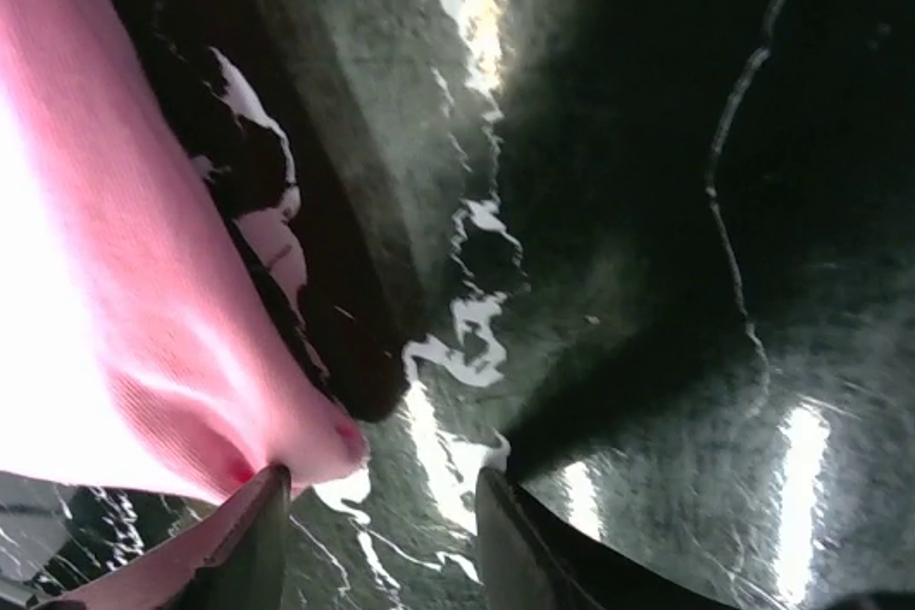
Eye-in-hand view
> Quick one: lateral offset from the jaws to the pink cloth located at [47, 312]?
Left 0.080 meters.
> How far must the end effector move forward until its tips are level with the pink cloth?
0.037 meters.
